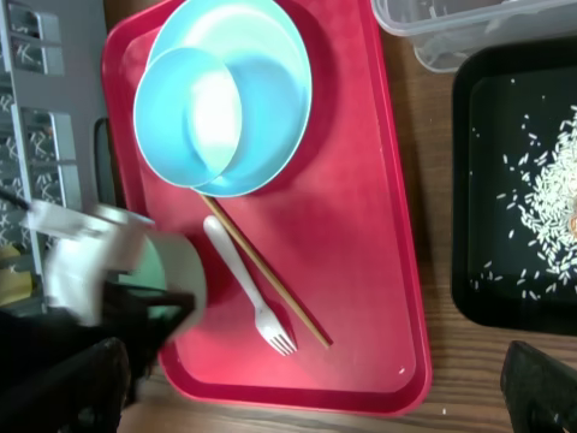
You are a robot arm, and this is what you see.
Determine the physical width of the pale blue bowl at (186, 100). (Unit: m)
0.099 m
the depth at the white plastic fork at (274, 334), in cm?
37.5 cm
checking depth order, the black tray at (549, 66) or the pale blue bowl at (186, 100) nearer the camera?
the black tray
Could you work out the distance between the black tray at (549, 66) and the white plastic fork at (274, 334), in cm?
31.4 cm
